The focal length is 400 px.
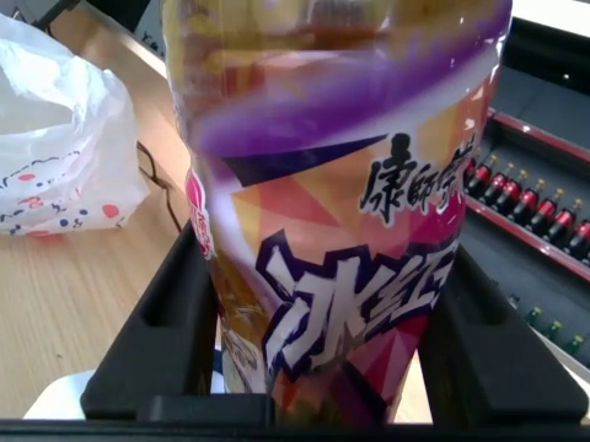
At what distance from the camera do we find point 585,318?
1577 millimetres

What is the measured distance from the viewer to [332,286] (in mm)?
72

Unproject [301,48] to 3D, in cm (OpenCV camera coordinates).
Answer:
(0.1, -2.3, 5.4)

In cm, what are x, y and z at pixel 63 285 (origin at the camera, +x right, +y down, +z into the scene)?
(-17.6, 4.9, 29.4)

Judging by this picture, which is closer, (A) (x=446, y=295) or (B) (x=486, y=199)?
(A) (x=446, y=295)

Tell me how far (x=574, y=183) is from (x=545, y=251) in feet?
0.978

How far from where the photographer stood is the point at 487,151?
6.092 ft

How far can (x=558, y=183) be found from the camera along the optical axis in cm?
162.8

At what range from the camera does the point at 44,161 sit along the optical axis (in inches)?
11.45

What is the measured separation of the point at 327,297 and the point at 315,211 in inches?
0.69

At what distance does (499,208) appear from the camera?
1.696m

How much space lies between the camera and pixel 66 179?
314 mm

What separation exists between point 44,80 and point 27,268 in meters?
0.166

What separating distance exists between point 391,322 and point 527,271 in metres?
1.916

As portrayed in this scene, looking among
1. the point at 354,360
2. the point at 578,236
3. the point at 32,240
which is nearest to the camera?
the point at 354,360

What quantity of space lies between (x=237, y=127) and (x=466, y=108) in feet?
0.118

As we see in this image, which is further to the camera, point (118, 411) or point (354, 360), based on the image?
point (354, 360)

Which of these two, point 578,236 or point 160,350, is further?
point 578,236

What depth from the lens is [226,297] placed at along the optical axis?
0.270ft

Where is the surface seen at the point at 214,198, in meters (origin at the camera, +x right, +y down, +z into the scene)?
(-0.014, -0.004, 0.069)

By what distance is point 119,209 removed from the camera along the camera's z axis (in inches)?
14.92

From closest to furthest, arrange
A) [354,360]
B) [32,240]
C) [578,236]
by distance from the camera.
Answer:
[354,360]
[32,240]
[578,236]

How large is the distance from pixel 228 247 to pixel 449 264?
45mm
